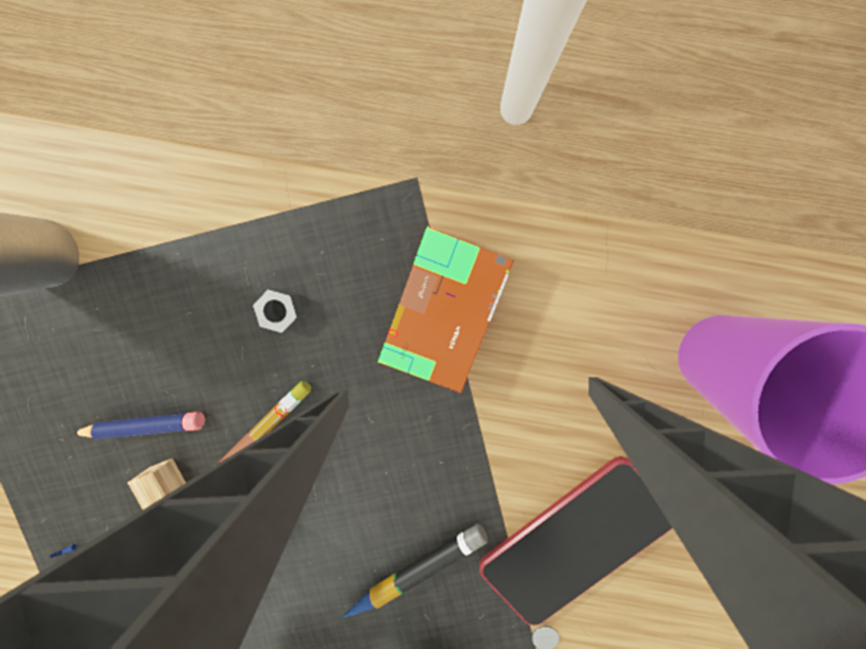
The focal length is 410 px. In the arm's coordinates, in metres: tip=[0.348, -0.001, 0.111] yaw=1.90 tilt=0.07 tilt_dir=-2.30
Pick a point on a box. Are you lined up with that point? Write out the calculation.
Box: pixel (445, 310)
Going straight down, the gripper lands at: (468, 324)
Error right in the picture ≈ -0.014 m
Error up in the picture ≈ 0.010 m
Picture right, in the arm's axes = (cos(yaw), sin(yaw)) = (cos(1.90), sin(1.90)) = (-0.323, 0.946)
Picture up, in the arm's axes = (-sin(yaw), cos(yaw)) = (-0.946, -0.323)
Move = error right × picture right + error up × picture up = -0.014 × (-0.323, 0.946) + 0.010 × (-0.946, -0.323) = (-0.005, -0.016) m
Target = tip + move = (0.348, -0.001) + (-0.005, -0.016) = (0.343, -0.017) m
Length of the move = √((-0.005)² + (-0.016)²) = 0.017 m
Lined up (within 0.02 m)? 0.017 < 0.02, so yes
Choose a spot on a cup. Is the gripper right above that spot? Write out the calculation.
Cup: pixel (810, 393)
Going straight down, the gripper lands at: (468, 324)
Error right in the picture ≈ 0.201 m
Error up in the picture ≈ -0.045 m
Picture right, in the arm's axes = (cos(yaw), sin(yaw)) = (cos(1.90), sin(1.90)) = (-0.323, 0.946)
Picture up, in the arm's axes = (-sin(yaw), cos(yaw)) = (-0.946, -0.323)
Move = error right × picture right + error up × picture up = 0.201 × (-0.323, 0.946) + (-0.045) × (-0.946, -0.323) = (-0.022, 0.205) m
Target = tip + move = (0.348, -0.001) + (-0.022, 0.205) = (0.326, 0.204) m
Length of the move = √((-0.022)² + 0.205²) = 0.206 m
Lined up (within 0.02 m)? 0.206 ≥ 0.02, so no
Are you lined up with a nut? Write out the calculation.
Nut: pixel (268, 311)
Going straight down, the gripper lands at: (468, 324)
Error right in the picture ≈ -0.138 m
Error up in the picture ≈ 0.011 m
Picture right, in the arm's axes = (cos(yaw), sin(yaw)) = (cos(1.90), sin(1.90)) = (-0.323, 0.946)
Picture up, in the arm's axes = (-sin(yaw), cos(yaw)) = (-0.946, -0.323)
Move = error right × picture right + error up × picture up = -0.138 × (-0.323, 0.946) + 0.011 × (-0.946, -0.323) = (0.034, -0.134) m
Target = tip + move = (0.348, -0.001) + (0.034, -0.134) = (0.382, -0.135) m
Length of the move = √(0.034² + (-0.134)²) = 0.138 m
Lined up (within 0.02 m)? 0.138 ≥ 0.02, so no
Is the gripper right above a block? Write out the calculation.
Block: pixel (156, 482)
Going straight down, the gripper lands at: (468, 324)
Error right in the picture ≈ -0.223 m
Error up in the picture ≈ -0.105 m
Picture right, in the arm's axes = (cos(yaw), sin(yaw)) = (cos(1.90), sin(1.90)) = (-0.323, 0.946)
Picture up, in the arm's axes = (-sin(yaw), cos(yaw)) = (-0.946, -0.323)
Move = error right × picture right + error up × picture up = -0.223 × (-0.323, 0.946) + (-0.105) × (-0.946, -0.323) = (0.171, -0.177) m
Target = tip + move = (0.348, -0.001) + (0.171, -0.177) = (0.519, -0.178) m
Length of the move = √(0.171² + (-0.177)²) = 0.246 m
Lined up (within 0.02 m)? 0.246 ≥ 0.02, so no
